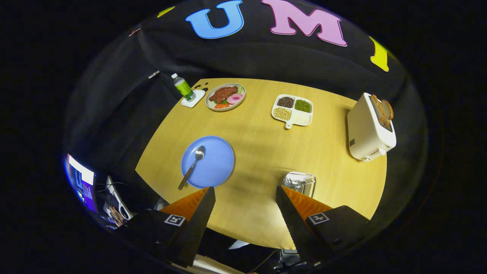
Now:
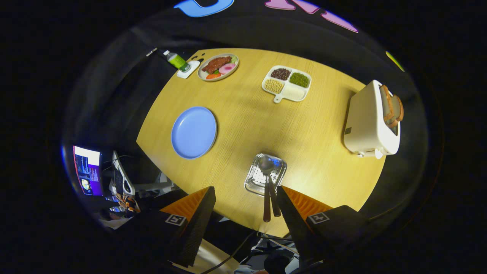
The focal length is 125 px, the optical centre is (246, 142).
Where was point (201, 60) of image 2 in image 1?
[205, 89]
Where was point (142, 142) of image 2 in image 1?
[143, 171]
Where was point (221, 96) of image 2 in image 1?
[233, 126]
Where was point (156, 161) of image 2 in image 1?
[160, 192]
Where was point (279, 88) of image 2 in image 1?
[287, 115]
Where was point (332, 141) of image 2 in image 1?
[341, 155]
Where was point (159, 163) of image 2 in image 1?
[165, 194]
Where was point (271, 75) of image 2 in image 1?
[278, 104]
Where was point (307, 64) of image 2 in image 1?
[306, 90]
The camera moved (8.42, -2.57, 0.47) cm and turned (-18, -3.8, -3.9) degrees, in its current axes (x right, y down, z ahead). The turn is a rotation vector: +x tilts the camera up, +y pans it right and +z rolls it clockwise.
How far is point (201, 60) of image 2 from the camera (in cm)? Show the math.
In image 1: (205, 89)
Lens distortion: too large to triangulate
Estimated depth: about 54.7 cm
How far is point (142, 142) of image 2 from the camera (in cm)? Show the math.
In image 1: (143, 171)
Lens distortion: too large to triangulate
Estimated depth: about 53.9 cm
